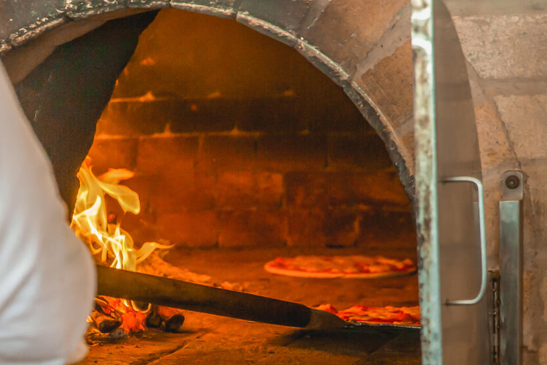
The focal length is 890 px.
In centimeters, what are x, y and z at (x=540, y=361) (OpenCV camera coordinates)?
(70, 47, 234)

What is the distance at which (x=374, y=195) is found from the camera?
478 centimetres

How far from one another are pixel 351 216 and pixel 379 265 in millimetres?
374

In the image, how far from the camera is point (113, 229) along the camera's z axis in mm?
4271

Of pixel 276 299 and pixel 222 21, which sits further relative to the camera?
pixel 222 21

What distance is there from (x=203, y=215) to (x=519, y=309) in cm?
288

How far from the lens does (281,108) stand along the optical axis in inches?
190

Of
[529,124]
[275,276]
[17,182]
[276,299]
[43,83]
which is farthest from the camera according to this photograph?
[275,276]

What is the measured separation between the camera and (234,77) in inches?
192

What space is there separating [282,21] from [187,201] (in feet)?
8.74

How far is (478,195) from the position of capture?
6.46 feet

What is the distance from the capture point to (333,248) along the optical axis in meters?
4.81

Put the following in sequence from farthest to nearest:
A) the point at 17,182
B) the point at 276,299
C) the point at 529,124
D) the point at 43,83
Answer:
the point at 276,299, the point at 43,83, the point at 529,124, the point at 17,182

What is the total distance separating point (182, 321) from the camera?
3.76 m

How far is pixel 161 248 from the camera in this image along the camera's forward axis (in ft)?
16.2

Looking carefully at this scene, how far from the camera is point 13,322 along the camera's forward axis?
106cm

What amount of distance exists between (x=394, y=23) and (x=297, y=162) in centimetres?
248

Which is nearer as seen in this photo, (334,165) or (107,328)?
(107,328)

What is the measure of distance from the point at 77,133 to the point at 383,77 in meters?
1.29

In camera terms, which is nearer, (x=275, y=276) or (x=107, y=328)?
(x=107, y=328)

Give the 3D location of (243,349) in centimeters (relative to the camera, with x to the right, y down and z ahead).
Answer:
(-11, 63, 337)

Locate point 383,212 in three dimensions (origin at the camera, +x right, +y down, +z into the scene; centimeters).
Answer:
(59, 16, 476)

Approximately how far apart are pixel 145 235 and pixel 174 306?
1748 mm
